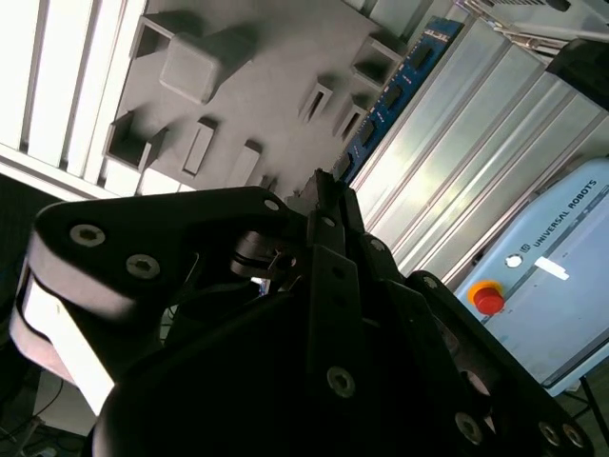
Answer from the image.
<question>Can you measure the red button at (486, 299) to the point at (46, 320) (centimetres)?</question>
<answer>40.5 centimetres</answer>
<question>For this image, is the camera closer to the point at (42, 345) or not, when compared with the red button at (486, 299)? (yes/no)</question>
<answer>yes</answer>
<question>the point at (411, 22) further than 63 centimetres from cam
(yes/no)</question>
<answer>no</answer>
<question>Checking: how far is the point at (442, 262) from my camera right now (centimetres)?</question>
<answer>43.5 centimetres</answer>
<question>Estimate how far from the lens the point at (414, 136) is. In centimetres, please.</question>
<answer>35.9 centimetres</answer>
